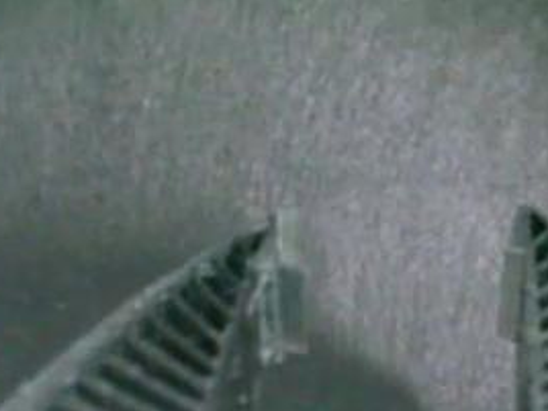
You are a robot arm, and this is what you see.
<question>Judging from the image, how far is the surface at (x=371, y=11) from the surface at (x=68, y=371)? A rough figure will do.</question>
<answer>~11 cm</answer>
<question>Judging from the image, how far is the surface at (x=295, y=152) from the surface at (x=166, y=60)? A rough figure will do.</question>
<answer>~3 cm</answer>
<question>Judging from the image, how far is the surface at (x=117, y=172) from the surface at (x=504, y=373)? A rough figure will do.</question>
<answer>~9 cm</answer>
